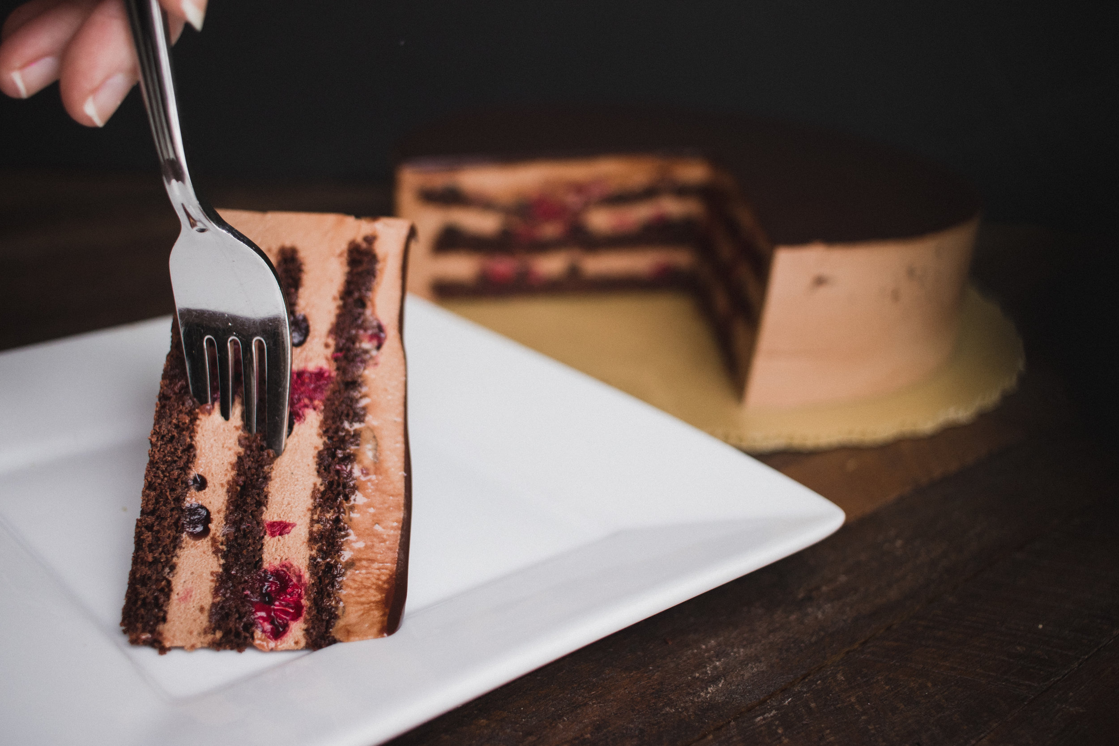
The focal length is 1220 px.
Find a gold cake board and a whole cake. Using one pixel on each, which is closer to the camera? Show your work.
Gold cake board: pixel (707, 390), depth ≈ 42.3 cm
Whole cake: pixel (713, 232), depth ≈ 51.2 cm
Compare the depths: 42.3 < 51.2
Closer to the camera: gold cake board
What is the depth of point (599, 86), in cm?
59.9
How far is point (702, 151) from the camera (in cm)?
50.7
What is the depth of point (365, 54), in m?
0.577
